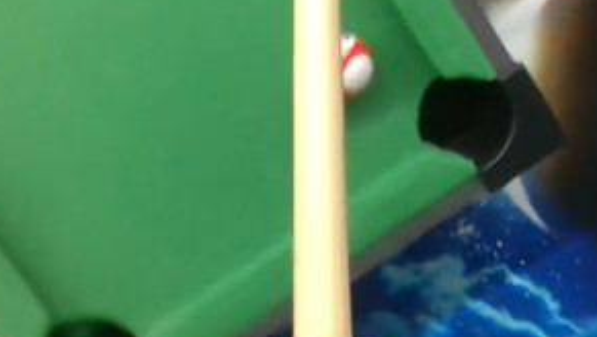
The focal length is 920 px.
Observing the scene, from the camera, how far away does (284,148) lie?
363mm

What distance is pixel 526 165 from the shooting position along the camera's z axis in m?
0.362

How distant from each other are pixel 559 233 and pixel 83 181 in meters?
0.228

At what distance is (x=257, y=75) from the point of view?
0.357m

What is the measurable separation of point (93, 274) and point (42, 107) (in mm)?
66

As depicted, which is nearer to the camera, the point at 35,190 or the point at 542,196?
the point at 35,190

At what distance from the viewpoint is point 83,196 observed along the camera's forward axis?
0.356 meters

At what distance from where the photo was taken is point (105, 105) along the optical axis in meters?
0.351

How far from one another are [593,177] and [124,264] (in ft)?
0.745

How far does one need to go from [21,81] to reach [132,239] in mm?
72

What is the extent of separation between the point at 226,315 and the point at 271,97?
0.085 metres

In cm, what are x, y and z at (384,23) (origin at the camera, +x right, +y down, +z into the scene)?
(3.4, -5.7, 35.9)

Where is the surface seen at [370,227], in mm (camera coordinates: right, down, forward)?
(28, 23, 359)

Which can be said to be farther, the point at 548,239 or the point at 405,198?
the point at 548,239

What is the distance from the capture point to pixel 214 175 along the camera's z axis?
0.362 meters

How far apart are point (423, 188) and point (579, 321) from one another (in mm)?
150

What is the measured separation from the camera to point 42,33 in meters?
0.343

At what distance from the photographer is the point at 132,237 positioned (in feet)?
1.187

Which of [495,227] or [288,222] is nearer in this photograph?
[288,222]

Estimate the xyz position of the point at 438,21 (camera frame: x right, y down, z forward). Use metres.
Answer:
(0.053, -0.056, 0.347)

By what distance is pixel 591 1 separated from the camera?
0.427m
